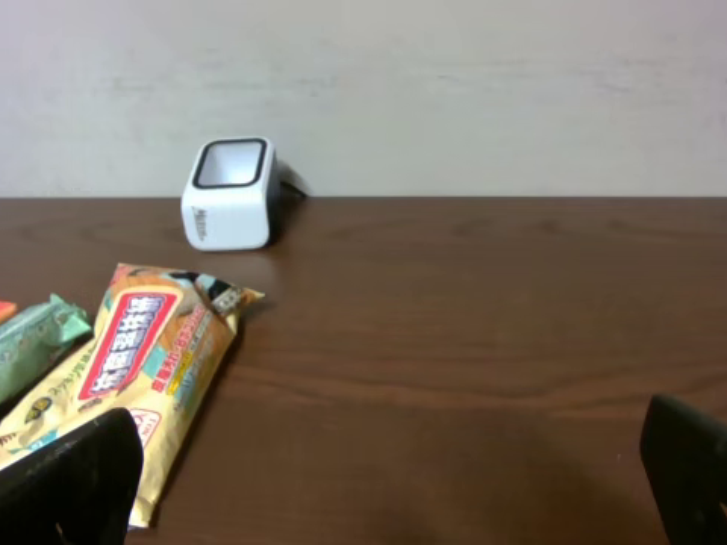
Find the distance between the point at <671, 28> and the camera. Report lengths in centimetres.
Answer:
48cm
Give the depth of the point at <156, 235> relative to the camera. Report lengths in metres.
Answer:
0.57m
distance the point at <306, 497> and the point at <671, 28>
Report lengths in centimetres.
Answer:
54cm
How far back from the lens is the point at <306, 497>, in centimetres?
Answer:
27cm
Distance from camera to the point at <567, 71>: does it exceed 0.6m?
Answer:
Nope
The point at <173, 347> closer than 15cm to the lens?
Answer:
Nope
